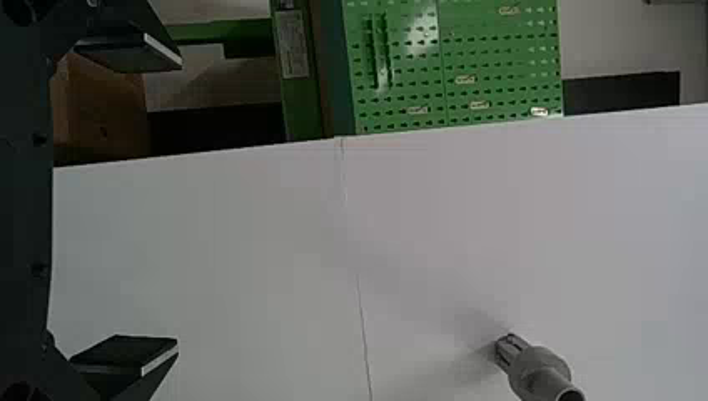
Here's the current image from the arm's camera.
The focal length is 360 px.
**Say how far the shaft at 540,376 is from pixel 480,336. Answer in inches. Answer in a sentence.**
The shaft at 540,376 and pixel 480,336 are 3.7 inches apart.

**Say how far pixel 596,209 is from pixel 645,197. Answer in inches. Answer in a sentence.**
Pixel 596,209 and pixel 645,197 are 3.1 inches apart.

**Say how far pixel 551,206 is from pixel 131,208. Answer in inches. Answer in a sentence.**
Pixel 551,206 and pixel 131,208 are 20.6 inches apart.

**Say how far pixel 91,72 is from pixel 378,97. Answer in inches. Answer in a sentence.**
Pixel 91,72 and pixel 378,97 are 31.0 inches apart.

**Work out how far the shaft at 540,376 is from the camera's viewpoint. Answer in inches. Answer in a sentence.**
Seen from the camera, the shaft at 540,376 lies at a depth of 15.8 inches.

